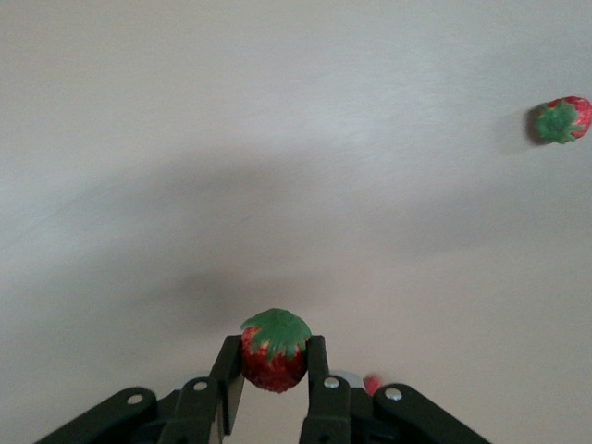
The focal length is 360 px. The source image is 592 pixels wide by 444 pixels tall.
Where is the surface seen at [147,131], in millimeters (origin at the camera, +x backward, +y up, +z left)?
(-252, 65, 106)

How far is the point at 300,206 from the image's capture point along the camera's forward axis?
10.45 inches

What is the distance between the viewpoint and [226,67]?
0.245 meters

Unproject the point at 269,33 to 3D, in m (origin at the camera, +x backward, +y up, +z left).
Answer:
(-0.241, 0.129, 0.019)

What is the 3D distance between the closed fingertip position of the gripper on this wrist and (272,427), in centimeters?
18.1

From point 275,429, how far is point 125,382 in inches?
5.16

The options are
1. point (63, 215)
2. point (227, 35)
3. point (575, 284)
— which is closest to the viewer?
point (227, 35)

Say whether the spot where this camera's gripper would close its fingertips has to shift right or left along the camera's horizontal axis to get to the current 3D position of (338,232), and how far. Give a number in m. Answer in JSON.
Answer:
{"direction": "right", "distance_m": 0.041}

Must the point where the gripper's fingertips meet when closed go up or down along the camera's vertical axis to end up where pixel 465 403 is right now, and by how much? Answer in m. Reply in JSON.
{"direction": "down", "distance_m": 0.094}

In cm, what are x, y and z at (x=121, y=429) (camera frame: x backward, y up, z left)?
(-9.8, -5.7, 4.9)

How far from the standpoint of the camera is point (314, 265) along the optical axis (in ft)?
0.901

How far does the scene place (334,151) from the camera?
0.258 meters

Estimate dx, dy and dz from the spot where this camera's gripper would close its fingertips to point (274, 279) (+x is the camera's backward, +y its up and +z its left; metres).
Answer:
(-0.112, 0.016, 0.008)

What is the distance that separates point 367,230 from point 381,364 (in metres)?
0.115

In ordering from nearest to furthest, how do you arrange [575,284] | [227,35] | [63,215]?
[227,35]
[63,215]
[575,284]

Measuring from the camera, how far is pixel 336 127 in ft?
0.835

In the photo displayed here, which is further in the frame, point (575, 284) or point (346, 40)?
point (575, 284)

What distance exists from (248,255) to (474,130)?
190mm

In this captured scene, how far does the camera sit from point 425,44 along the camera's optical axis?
24.5cm

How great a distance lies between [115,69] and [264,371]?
0.223 meters

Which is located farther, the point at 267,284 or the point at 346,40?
the point at 267,284

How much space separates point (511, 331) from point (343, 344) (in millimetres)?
138

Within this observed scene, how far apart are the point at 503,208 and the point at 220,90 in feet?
0.741

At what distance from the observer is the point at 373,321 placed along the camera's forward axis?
0.285 metres

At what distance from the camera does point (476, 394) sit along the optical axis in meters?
0.301

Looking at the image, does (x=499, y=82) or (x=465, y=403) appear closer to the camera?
(x=499, y=82)

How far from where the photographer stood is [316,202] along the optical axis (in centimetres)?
26.5
